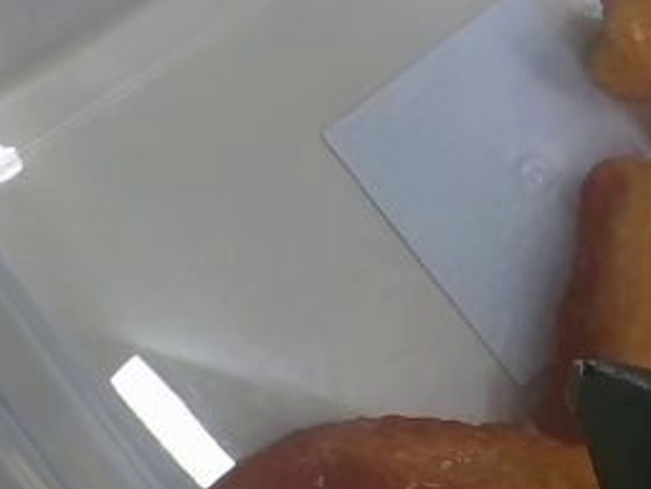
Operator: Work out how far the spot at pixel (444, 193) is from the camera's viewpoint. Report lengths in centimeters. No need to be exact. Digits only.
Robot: 17
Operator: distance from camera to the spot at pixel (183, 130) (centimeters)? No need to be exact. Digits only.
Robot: 15
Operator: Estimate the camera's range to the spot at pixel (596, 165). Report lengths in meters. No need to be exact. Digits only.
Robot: 0.18
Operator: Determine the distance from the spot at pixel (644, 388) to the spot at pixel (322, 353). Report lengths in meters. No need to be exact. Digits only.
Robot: 0.06
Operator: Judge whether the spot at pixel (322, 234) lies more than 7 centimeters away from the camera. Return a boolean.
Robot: true
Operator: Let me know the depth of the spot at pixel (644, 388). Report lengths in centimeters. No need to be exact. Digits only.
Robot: 9
